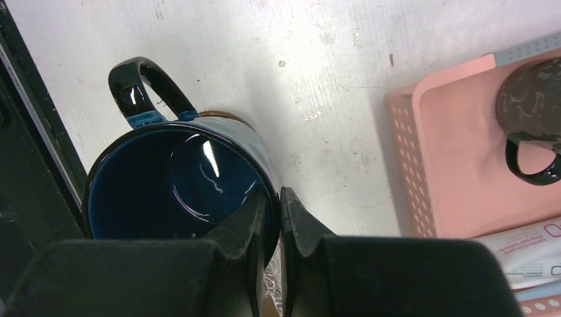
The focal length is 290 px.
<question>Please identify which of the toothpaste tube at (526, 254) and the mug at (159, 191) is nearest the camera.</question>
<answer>The mug</answer>
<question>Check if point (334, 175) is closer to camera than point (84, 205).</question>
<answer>No</answer>
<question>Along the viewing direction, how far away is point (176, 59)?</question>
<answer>Approximately 28.6 centimeters</answer>
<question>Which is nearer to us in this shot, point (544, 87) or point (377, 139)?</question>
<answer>Point (544, 87)</answer>
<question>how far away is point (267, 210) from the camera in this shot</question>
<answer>Approximately 12.6 centimeters</answer>
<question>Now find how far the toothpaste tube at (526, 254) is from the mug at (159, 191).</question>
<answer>Approximately 36.4 centimeters</answer>
